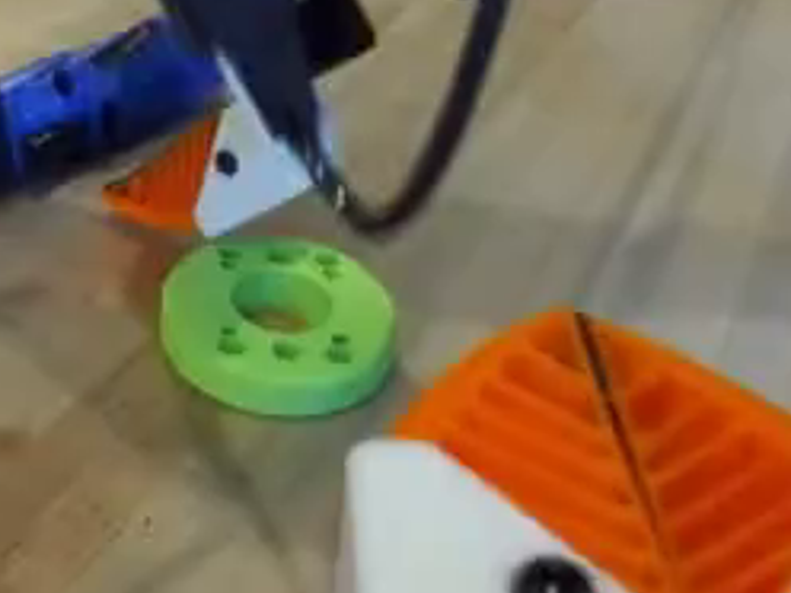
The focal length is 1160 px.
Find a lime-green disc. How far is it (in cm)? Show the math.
Location: (275, 326)
Edges: (161, 328), (393, 328)
Apparent size = 393 - 161 = 232 px
Real size: about 8.6 cm
Distance = focal length * real size / apparent size = 1160 * 8.6 / 232 = 43.0 cm
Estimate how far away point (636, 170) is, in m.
0.598
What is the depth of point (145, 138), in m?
0.543
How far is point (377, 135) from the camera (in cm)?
58.3
